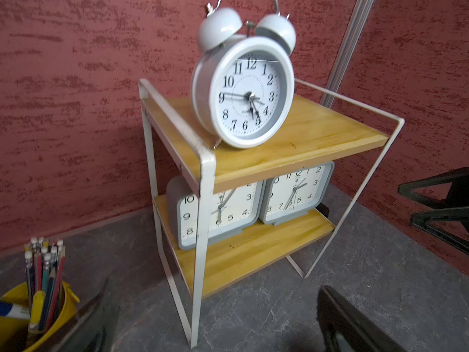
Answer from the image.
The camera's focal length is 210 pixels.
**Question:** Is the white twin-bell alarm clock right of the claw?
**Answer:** yes

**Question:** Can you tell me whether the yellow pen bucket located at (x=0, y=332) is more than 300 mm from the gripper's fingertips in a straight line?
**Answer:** yes

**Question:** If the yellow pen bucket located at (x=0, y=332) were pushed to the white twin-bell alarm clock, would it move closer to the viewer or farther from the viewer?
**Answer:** closer

